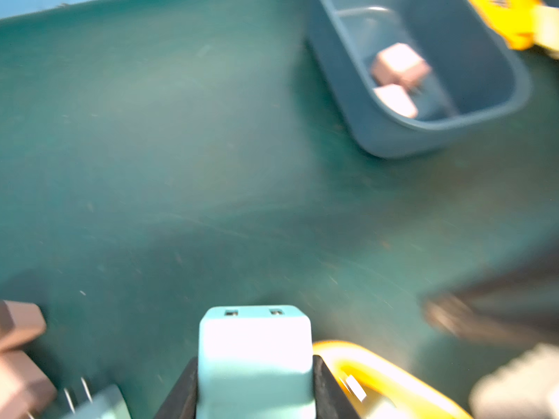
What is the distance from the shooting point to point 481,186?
11.08 inches

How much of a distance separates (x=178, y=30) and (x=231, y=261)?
0.922 feet

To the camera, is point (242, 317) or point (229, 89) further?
point (229, 89)

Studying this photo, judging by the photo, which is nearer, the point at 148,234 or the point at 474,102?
the point at 148,234

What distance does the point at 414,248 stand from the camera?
9.68 inches

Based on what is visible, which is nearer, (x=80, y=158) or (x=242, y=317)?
(x=242, y=317)

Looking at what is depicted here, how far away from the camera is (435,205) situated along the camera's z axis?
265 millimetres

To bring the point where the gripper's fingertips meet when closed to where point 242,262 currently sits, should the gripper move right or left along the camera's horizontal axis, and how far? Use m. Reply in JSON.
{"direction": "left", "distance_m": 0.026}

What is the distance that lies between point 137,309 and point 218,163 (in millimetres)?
149

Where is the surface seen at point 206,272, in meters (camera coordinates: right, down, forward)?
(-0.067, 0.054, 0.206)

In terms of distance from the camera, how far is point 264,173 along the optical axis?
0.25 metres

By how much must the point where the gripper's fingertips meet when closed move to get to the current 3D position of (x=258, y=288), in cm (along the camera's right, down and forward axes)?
(-1.0, 1.2, 11.7)

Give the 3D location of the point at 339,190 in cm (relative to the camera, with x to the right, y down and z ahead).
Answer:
(6.1, -1.7, 25.4)

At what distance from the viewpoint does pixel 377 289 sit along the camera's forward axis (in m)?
0.23

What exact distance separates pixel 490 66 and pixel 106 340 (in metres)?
0.45

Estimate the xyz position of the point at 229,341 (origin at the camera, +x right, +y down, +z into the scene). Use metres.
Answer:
(-0.017, 0.041, 0.074)

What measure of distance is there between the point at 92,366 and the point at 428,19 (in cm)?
49.5

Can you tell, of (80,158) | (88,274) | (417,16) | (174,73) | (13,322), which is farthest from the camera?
(417,16)

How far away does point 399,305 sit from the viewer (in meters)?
0.23

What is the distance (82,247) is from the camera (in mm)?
195

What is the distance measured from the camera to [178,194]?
22.5 centimetres

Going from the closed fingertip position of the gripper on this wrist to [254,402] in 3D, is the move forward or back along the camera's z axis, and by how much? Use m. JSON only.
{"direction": "back", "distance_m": 0.020}

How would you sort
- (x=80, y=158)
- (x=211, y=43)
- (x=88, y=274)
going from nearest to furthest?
1. (x=88, y=274)
2. (x=80, y=158)
3. (x=211, y=43)

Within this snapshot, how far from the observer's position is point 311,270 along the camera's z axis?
222 mm

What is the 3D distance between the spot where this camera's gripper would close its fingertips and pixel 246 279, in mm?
120

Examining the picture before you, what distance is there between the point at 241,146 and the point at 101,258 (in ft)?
0.55

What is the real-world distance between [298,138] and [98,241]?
222 mm
